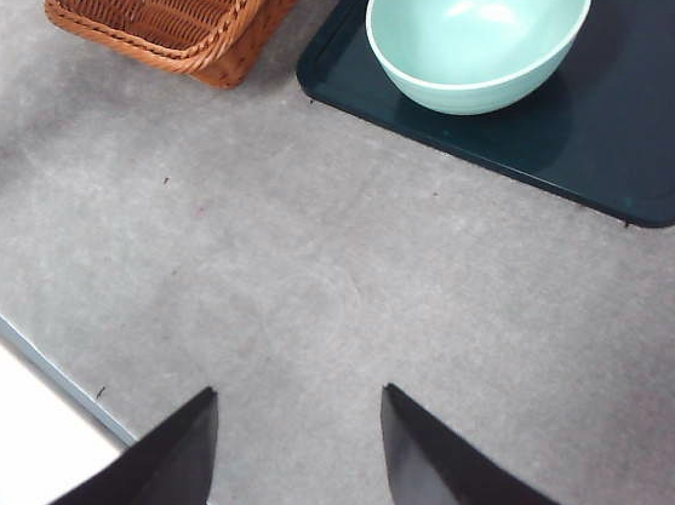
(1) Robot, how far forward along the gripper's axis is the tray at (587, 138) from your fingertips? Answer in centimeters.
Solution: 21.7 centimeters
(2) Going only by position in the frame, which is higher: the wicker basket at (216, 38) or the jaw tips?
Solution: the wicker basket at (216, 38)
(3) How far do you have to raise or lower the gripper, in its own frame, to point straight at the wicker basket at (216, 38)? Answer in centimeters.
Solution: up 8.6 centimeters
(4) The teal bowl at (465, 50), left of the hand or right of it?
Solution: right
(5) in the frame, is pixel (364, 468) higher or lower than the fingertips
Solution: lower
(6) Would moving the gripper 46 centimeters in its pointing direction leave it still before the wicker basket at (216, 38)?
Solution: no
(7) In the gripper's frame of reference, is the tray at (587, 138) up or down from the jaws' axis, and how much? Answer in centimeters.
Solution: up 3.0 centimeters
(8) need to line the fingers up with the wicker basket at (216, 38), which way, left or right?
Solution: left
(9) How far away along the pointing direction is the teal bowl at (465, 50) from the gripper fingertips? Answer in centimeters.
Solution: 28.2 centimeters
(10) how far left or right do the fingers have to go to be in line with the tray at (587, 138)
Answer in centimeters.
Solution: right 16.6 centimeters
